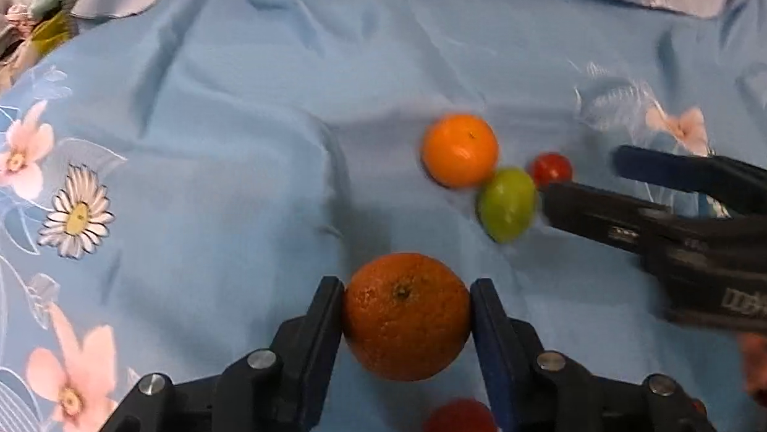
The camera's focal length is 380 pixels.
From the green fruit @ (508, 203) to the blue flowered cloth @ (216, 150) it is 17 cm.
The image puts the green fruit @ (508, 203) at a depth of 20 cm.
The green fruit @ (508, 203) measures 4 cm across.
